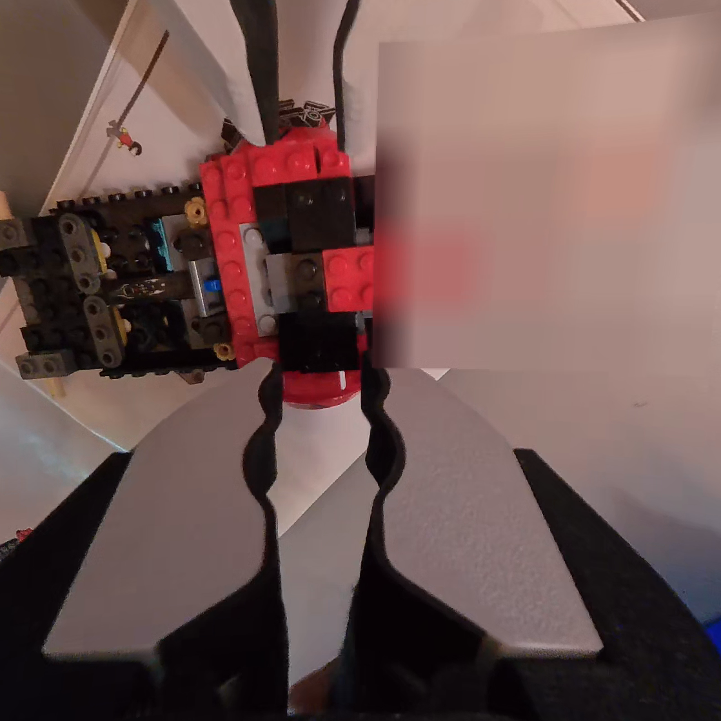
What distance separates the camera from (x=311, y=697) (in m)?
0.226

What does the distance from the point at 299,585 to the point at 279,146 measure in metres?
0.165

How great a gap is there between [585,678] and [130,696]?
53 millimetres

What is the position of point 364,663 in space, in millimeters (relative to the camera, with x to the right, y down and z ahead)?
(0, 125, 205)

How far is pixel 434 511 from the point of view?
80 mm

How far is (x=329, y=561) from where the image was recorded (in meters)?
0.201

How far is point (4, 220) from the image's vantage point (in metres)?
0.147

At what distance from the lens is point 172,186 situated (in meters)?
0.154

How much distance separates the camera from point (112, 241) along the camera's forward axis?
0.517 ft

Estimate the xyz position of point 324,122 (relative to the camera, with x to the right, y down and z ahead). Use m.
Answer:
(-0.011, -0.063, 0.144)

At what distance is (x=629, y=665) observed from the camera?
6.0 centimetres

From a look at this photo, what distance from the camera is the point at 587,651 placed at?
0.062 metres

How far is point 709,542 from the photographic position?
179 mm

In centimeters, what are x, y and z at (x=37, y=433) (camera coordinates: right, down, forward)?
(-12.6, 2.8, 19.2)
